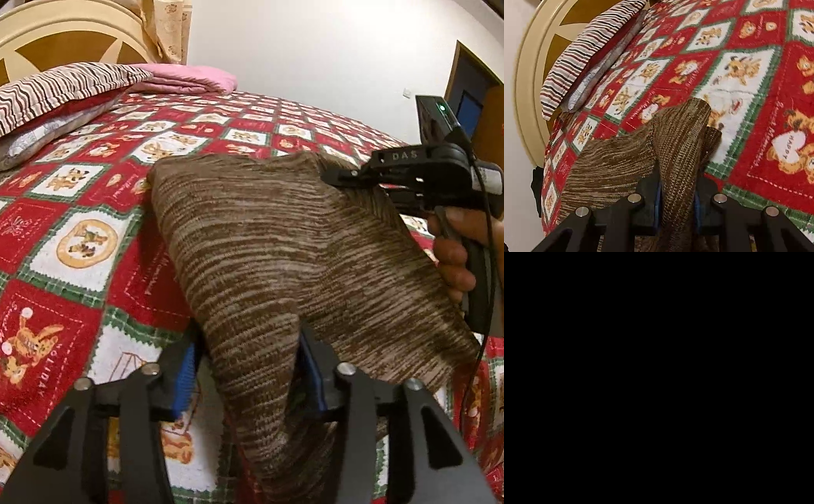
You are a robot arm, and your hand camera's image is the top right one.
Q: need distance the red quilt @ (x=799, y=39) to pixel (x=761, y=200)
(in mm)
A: 181 mm
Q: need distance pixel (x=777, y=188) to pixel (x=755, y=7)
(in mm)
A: 299 mm
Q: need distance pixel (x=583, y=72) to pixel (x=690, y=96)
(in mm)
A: 414 mm
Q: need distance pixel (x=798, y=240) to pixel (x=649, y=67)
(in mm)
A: 343 mm
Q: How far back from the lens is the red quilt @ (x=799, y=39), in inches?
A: 5.1 in
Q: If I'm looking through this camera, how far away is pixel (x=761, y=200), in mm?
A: 95 mm
